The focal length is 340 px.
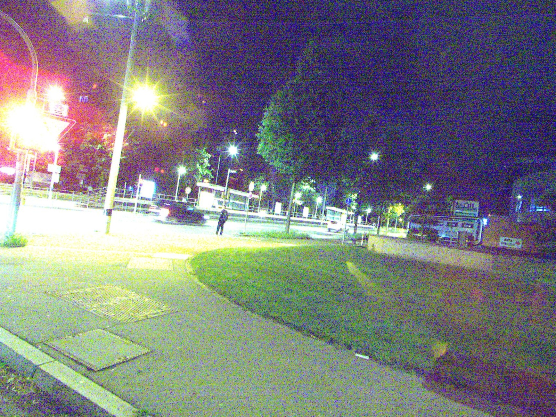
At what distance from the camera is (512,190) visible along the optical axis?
5590 centimetres

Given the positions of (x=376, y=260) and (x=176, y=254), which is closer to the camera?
(x=376, y=260)

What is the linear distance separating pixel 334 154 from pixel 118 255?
58.9 feet

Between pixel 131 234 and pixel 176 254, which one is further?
pixel 131 234

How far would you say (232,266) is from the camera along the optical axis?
760 cm

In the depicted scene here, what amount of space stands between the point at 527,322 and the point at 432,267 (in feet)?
6.89

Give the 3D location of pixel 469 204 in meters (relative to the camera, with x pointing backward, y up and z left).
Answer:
(-58.36, 0.72, -32.84)

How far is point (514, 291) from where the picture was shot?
19.0 ft

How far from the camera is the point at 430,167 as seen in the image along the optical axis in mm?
61226

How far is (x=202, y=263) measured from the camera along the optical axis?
27.1ft

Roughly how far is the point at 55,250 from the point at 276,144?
56.8ft

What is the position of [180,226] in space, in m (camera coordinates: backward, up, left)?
(-23.81, -1.18, 6.73)

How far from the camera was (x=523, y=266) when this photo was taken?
9876mm

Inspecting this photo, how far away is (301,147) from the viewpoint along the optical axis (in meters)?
24.6

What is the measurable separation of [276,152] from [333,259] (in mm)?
17255

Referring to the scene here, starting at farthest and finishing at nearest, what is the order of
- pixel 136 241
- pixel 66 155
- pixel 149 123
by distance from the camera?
pixel 149 123 > pixel 66 155 > pixel 136 241

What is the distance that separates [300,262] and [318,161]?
53.6 feet

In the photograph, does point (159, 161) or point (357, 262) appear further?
point (159, 161)

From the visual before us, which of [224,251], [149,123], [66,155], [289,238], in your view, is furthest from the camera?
[149,123]

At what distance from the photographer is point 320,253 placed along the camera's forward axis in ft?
27.5

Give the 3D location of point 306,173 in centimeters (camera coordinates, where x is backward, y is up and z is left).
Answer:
(-2382, 235, -197)

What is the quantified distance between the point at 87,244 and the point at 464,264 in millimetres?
9835

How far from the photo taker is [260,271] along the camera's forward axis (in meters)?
6.95
